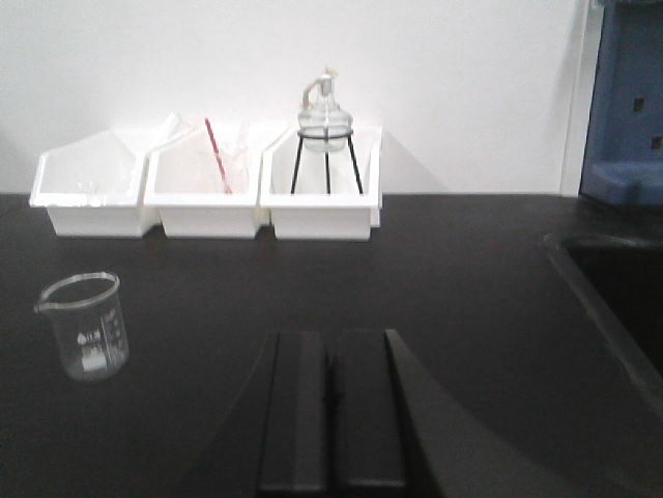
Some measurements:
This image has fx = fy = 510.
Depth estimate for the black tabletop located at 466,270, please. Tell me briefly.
The black tabletop located at 466,270 has a depth from the camera of 60.5 cm.
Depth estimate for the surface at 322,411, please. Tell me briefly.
The surface at 322,411 has a depth from the camera of 8.8 cm.
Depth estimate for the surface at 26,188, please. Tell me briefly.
The surface at 26,188 has a depth from the camera of 96.9 cm.
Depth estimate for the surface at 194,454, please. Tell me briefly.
The surface at 194,454 has a depth from the camera of 35.4 cm.
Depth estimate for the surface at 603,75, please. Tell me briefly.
The surface at 603,75 has a depth from the camera of 77.1 cm.
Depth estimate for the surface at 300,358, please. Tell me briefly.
The surface at 300,358 has a depth from the camera of 10.4 cm.
